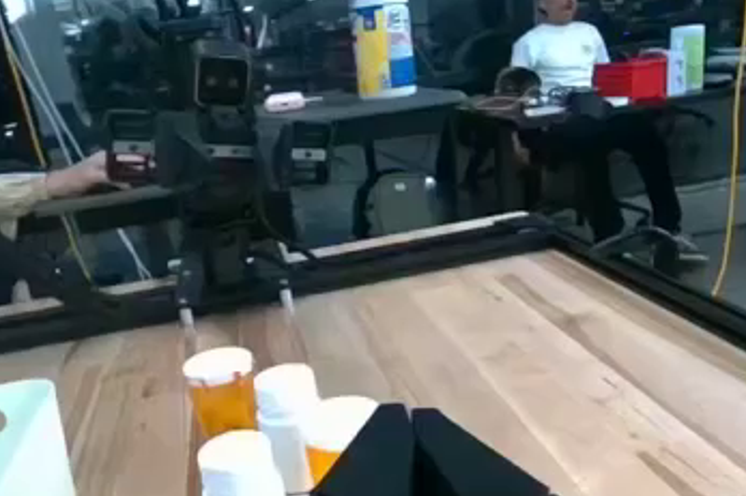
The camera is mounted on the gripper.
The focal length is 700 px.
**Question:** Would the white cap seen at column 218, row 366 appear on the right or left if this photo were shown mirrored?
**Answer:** right

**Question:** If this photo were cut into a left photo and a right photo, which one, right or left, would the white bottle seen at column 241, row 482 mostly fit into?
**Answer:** left

